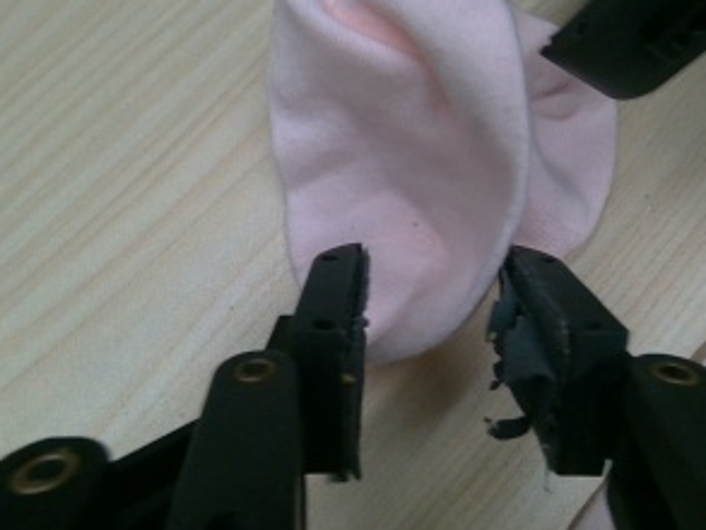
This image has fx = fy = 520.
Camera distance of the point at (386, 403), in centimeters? 12.6 centimeters.
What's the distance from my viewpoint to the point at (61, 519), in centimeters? 5.2 centimeters.
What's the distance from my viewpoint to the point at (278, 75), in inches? 4.8 inches.
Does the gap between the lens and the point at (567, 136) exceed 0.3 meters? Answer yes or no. No.
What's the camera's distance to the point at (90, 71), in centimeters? 16.6 centimeters.
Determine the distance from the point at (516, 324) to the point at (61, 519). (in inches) 2.7 inches.
